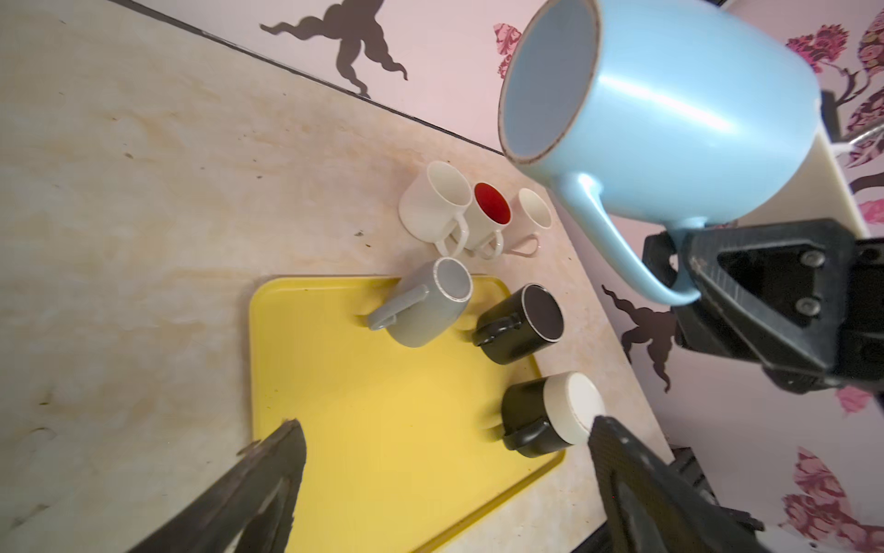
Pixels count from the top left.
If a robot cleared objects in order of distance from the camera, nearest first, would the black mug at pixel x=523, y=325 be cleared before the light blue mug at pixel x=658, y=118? no
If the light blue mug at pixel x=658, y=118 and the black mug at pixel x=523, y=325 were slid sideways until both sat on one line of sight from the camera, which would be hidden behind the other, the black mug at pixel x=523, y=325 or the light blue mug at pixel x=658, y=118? the black mug
